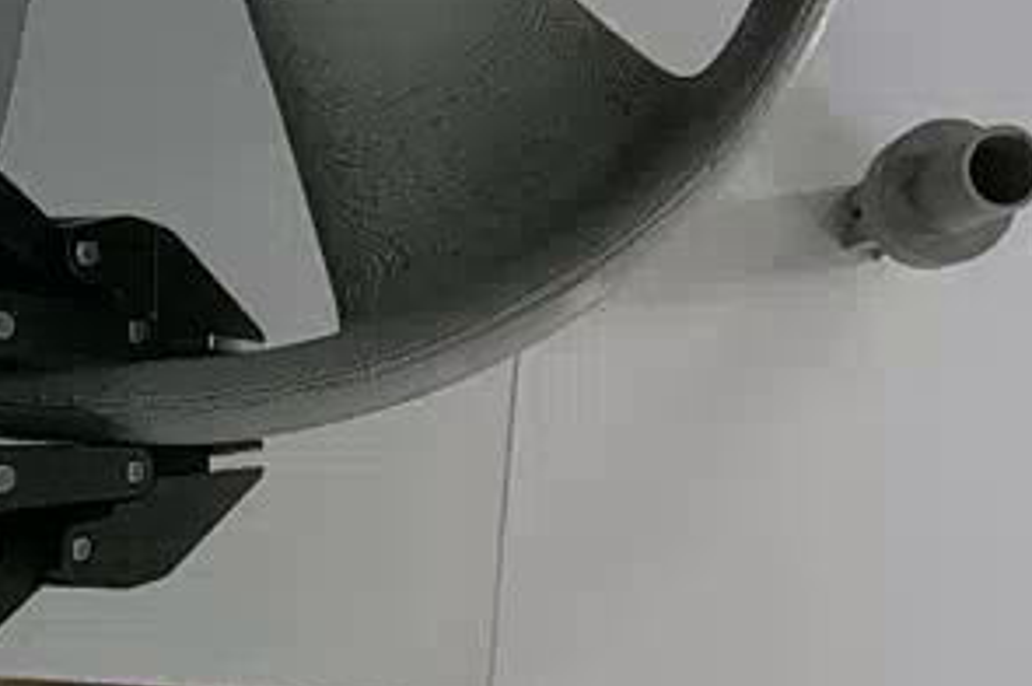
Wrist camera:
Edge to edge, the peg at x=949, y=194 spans 7.0 centimetres.
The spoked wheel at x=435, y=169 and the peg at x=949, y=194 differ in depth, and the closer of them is the spoked wheel.
